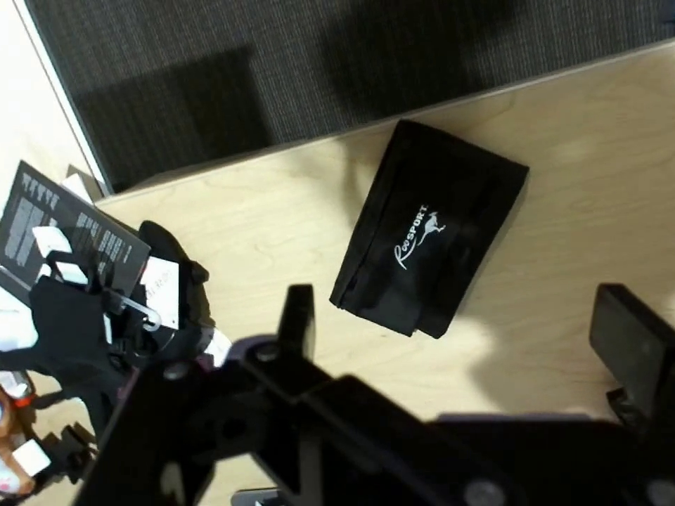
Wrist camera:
Compared with the point at (600, 429), is the point at (105, 381) closer to the camera?
Options: No | Yes
Answer: No
Give me the depth of the point at (651, 169).
Options: 0.365 m | 0.203 m
Answer: 0.365 m
how far away is the point at (139, 464) from the point at (103, 62)
Options: 7.671 m | 2.434 m | 1.371 m | 4.321 m
Answer: 1.371 m
what is distance of the point at (103, 62) to the camera
Options: 4.254 m | 1.253 m | 2.309 m | 0.680 m
Answer: 1.253 m
What's the depth of the point at (398, 150) in this frame?
Options: 0.381 m | 0.212 m | 0.685 m
Answer: 0.381 m
